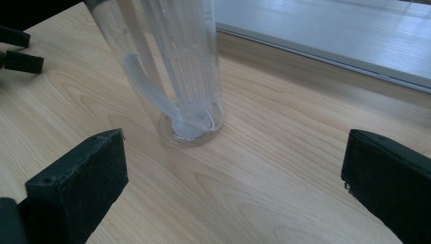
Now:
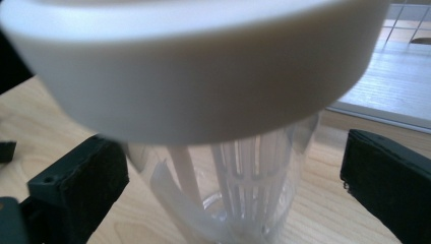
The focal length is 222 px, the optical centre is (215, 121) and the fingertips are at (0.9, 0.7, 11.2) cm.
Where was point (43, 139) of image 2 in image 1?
[63, 60]
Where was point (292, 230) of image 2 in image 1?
[229, 127]
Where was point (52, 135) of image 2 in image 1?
[70, 58]
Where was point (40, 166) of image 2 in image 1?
[61, 78]
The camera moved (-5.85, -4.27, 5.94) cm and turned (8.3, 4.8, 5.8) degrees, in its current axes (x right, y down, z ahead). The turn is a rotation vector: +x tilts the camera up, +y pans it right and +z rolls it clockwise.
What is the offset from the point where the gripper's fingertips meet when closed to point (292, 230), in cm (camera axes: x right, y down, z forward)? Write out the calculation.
Match in image 1: (229, 127)
Lens distortion: small
Corrected for the turn = (229, 127) rotated by (-8.3, -4.8, -5.8) degrees = (213, 159)
Parallax in x = 213 - 292 = -79 px
Pixels from centre = 213 - 215 = -2 px
Depth = (focal length · move right - pixels from centre · move ahead) / parallax = (222 · (-5.85) - (-2) · 5.94) / (-79) = (-1298.7 - (-11.88)) / (-79) = -1286.82 / (-79) = 16.3 cm
Right of the camera = (x - centre x) · depth / focal length = (292 - 215) · 16.3 / 222 = 5.7 cm
Down from the camera = (y - centre y) · depth / focal length = (230 - 121) · 16.3 / 222 = 8.0 cm
From the fingertips = (right, down, depth) - fingertips = (5.7, 8.0, 16.3) - (0.9, 0.7, 11.2) = (4.8, 7.3, 5.1) cm
Would closing now pinch that exact spot? no
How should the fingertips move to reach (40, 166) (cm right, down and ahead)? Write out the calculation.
Match in image 1: (61, 78)
Lens distortion: small
Corrected for the turn = (61, 78) rotated by (-8.3, -4.8, -5.8) degrees = (32, 126)
Parallax in y = 126 - 166 = -40 px
Pixels from centre = 126 - 121 = 5 px
Depth = (focal length · move down - pixels from centre · move ahead) / parallax = (222 · (-4.27) - 5 · 5.94) / (-40) = (-947.94 - 29.7) / (-40) = -977.64 / (-40) = 24.4 cm
Right of the camera ≈ -19.5 cm
Down from the camera ≈ 5.0 cm
From the fingertips = (right, down, depth) - fingertips = (-19.5, 5.0, 24.4) - (0.9, 0.7, 11.2) = (-20.4, 4.3, 13.2) cm
Would closing now pinch that exact spot? no
